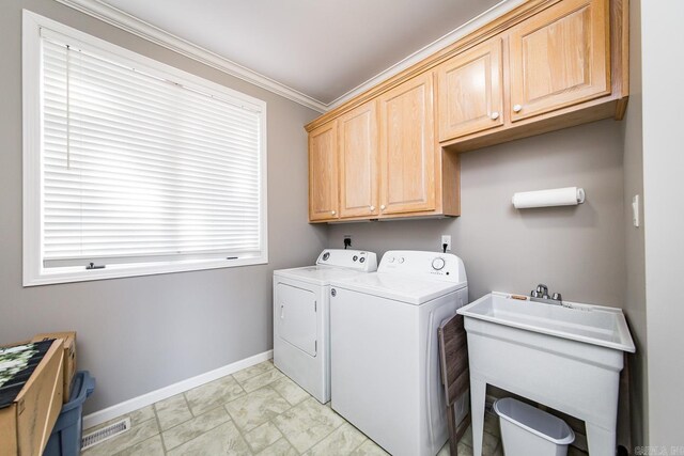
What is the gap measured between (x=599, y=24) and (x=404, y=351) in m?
1.82

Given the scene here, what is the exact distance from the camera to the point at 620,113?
1.29m

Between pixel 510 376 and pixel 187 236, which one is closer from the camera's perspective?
pixel 510 376

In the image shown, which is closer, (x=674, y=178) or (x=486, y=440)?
(x=674, y=178)

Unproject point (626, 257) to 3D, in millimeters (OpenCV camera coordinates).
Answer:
(1466, 154, 1315)

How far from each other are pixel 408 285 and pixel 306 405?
1191 mm

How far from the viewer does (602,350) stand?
1001 millimetres

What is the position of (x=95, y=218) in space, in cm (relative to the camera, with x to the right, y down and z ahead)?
(-166, -6, 172)

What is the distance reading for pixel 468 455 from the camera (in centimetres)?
144

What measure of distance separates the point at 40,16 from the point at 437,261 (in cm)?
293

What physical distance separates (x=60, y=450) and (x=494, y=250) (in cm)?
271

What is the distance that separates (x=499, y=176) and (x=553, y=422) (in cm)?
148

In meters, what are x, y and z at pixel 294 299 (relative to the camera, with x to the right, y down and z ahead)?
(-0.40, 0.60, 2.14)

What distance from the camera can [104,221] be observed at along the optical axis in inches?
69.1

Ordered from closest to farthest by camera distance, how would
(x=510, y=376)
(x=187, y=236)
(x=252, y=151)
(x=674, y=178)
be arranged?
(x=674, y=178) < (x=510, y=376) < (x=187, y=236) < (x=252, y=151)

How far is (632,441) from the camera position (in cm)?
119

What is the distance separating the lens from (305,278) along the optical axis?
80.2 inches

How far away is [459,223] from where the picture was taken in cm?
198

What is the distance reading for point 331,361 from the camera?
1.84 meters

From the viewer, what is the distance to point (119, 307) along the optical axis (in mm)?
1787

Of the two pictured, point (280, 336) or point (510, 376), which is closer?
point (510, 376)

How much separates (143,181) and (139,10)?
114 cm

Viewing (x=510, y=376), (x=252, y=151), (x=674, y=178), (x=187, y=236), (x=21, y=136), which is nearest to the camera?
(x=674, y=178)
